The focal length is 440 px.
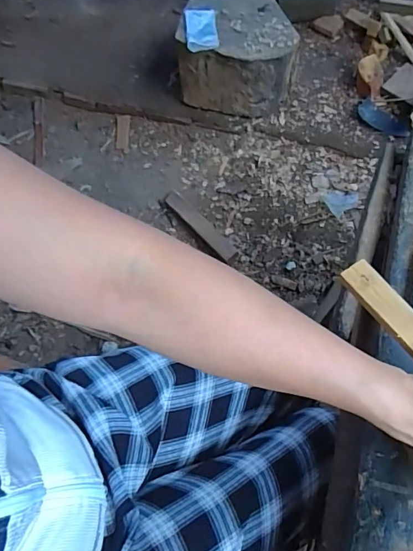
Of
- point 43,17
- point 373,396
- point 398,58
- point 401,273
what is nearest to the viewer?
point 373,396

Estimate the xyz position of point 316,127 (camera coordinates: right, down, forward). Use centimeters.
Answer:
(38.0, -48.7, 142.4)

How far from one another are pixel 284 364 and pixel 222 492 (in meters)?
0.26

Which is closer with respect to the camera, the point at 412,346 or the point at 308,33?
the point at 412,346

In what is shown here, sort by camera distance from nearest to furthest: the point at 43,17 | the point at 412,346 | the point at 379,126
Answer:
the point at 412,346, the point at 379,126, the point at 43,17

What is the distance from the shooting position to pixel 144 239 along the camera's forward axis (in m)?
0.26

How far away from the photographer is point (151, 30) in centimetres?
182.1

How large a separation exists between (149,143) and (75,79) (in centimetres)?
39.6

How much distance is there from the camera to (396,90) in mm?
1417

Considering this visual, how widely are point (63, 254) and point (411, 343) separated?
26.7cm

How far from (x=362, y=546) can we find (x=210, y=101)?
1.39 meters

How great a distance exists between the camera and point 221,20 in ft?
4.60

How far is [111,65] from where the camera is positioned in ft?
5.57

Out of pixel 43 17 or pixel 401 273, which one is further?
pixel 43 17

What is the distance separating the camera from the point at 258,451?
19.49 inches

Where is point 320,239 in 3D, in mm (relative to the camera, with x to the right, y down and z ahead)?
(351, -104, 1254)

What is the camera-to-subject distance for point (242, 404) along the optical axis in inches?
22.06

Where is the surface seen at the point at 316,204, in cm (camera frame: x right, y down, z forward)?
(34.9, -21.4, 130.0)

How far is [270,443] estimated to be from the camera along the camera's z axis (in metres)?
0.50

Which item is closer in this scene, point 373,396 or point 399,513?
point 373,396

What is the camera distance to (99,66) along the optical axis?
5.588 ft

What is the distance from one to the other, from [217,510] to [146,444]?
10.3cm

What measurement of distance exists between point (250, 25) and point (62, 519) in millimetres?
1445
